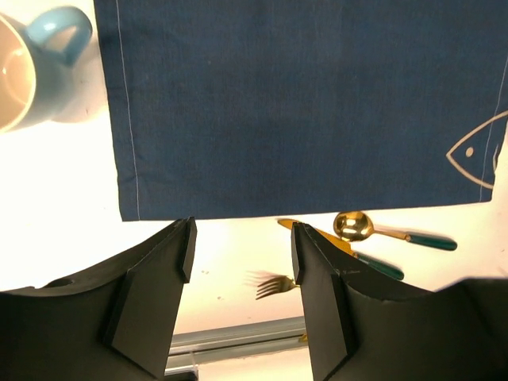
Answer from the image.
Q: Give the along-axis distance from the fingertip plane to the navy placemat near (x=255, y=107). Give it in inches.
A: The navy placemat near (x=255, y=107): 7.5 inches.
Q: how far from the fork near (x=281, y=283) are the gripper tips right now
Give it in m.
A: It's 0.263 metres.
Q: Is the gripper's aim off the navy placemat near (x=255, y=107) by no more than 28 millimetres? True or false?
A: false
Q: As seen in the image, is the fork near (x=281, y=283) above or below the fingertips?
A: The fork near (x=281, y=283) appears below the fingertips in the image.
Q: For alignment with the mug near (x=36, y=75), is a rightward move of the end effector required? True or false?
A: false
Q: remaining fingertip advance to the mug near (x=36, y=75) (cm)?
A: 9.7 centimetres ahead.
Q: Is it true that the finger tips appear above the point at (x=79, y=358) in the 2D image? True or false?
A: True.
